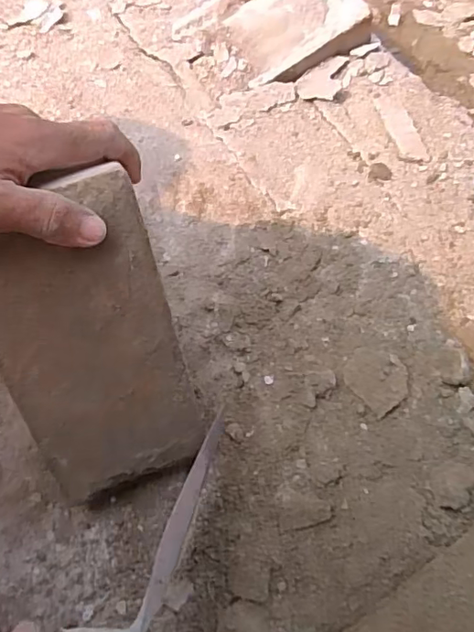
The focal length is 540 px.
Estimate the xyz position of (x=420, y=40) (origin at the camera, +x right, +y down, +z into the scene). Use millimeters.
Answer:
(229, -346, 671)

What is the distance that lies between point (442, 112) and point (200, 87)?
0.811 feet

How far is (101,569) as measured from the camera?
38.8 cm

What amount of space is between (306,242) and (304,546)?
9.62 inches

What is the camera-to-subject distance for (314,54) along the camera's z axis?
55.6cm

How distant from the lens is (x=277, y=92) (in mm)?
552

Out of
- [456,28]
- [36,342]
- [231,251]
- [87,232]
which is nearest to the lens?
[87,232]

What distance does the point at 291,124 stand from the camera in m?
0.54

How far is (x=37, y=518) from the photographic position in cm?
39.9

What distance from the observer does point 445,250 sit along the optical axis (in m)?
0.48

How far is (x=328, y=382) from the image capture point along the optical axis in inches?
16.66

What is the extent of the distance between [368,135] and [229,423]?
31.1 cm

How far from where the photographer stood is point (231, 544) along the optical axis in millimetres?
387

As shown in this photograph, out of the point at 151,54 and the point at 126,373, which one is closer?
the point at 126,373

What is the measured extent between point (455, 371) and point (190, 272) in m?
0.23

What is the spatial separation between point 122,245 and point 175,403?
0.12m

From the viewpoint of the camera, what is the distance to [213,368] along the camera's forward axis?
44.5 cm

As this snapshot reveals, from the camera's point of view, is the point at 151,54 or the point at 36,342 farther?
the point at 151,54

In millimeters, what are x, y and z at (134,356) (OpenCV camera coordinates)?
(-63, 24, 330)

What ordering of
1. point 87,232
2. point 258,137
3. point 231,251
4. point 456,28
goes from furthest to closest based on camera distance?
point 456,28
point 258,137
point 231,251
point 87,232

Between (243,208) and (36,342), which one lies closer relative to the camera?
(36,342)

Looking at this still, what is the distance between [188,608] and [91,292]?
0.22m

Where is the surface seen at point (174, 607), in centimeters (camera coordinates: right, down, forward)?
(-4.2, 19.1, 37.0)
